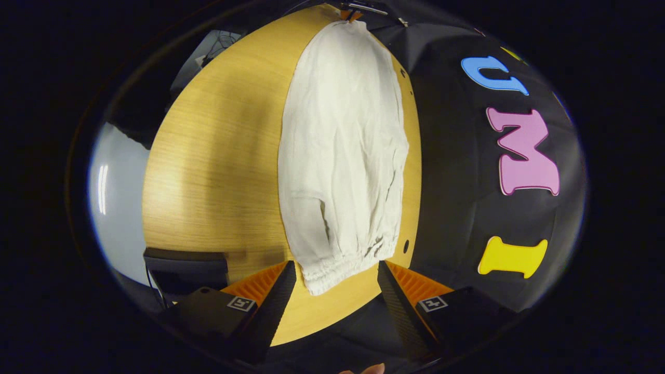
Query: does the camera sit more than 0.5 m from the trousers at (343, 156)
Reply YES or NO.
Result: NO
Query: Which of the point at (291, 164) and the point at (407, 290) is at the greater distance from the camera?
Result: the point at (291, 164)
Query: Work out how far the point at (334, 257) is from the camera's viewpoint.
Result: 0.212 m
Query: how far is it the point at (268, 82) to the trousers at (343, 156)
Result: 0.138 m
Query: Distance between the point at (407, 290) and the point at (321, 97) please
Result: 0.232 m
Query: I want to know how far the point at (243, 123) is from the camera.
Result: 0.124 m
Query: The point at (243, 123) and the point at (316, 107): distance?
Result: 0.088 m
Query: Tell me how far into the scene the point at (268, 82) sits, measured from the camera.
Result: 0.131 m
